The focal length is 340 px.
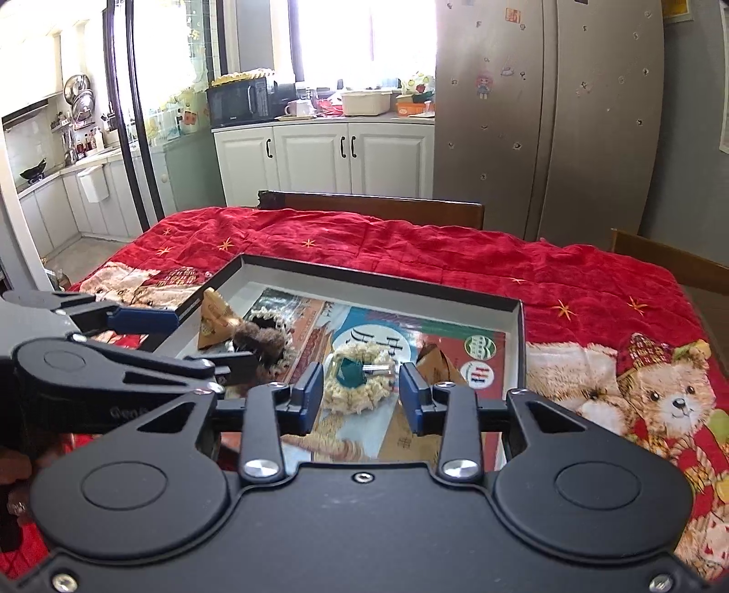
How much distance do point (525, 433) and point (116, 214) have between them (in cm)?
308.5

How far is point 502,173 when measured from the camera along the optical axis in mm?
1139

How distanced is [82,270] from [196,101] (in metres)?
1.65

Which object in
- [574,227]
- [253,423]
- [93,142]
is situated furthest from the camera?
[93,142]

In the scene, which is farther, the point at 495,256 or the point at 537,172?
the point at 537,172

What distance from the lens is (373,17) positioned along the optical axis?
5.115ft

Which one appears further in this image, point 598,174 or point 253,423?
point 598,174

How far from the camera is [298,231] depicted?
502 millimetres

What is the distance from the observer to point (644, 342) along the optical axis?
270 millimetres

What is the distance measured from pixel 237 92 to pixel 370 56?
81.9 centimetres

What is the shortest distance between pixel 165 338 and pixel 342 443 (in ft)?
0.66

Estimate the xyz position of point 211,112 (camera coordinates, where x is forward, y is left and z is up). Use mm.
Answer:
(1743, 931, 1074)

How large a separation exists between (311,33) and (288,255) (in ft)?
6.68

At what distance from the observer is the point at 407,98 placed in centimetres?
155.2

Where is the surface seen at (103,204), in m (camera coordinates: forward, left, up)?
(2.240, 2.240, 0.712)

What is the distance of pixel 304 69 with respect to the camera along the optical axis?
1867mm

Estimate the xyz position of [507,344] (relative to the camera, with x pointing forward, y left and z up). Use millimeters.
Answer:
(289, -133, -52)

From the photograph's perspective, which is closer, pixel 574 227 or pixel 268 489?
pixel 268 489

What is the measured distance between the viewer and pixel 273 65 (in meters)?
1.79

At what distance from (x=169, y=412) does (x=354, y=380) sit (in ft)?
0.63

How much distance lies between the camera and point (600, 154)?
37.50 inches

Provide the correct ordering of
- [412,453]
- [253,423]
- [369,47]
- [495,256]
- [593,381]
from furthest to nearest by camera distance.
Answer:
[369,47], [495,256], [593,381], [412,453], [253,423]

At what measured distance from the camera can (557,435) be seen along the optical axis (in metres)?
0.06
